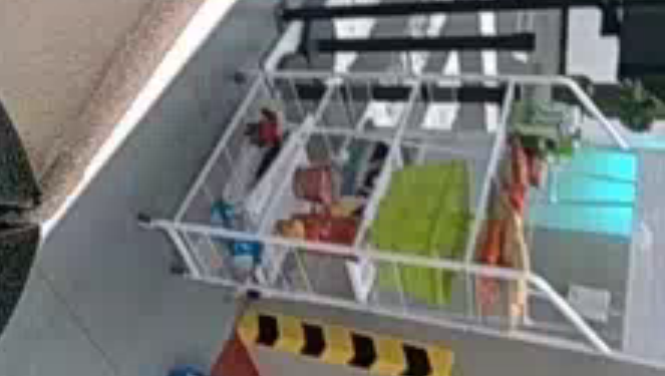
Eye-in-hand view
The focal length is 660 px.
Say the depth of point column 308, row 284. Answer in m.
1.823
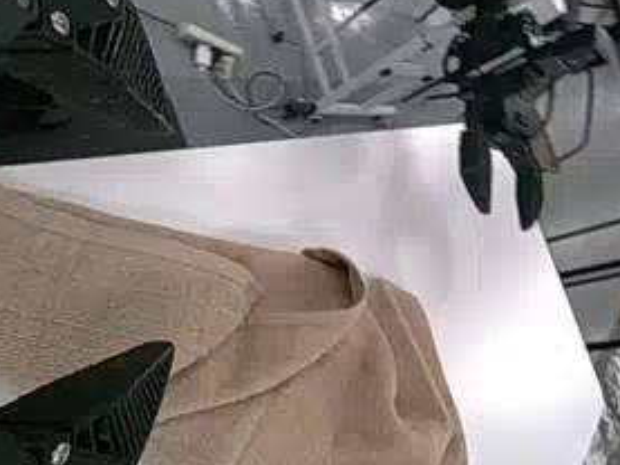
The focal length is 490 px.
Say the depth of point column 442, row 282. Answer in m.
0.619
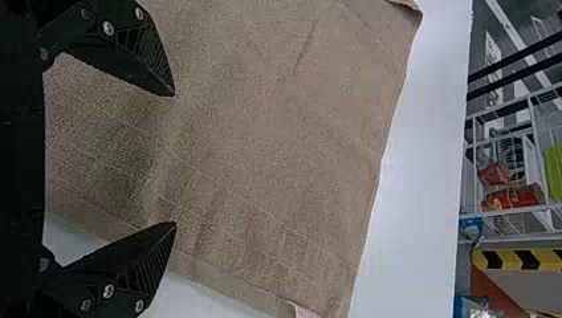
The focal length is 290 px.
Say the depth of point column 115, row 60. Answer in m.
0.143
